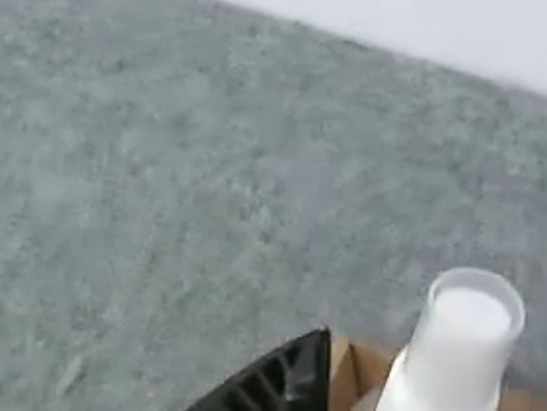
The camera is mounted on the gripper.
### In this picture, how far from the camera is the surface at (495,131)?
About 18.4 inches

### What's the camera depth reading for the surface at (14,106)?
About 19.5 inches

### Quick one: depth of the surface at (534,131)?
About 18.3 inches

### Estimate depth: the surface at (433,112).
About 18.8 inches

